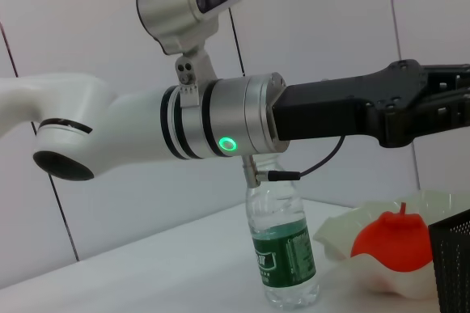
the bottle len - 5.3 in.
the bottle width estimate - 2.2 in.
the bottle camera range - 19.1 in.
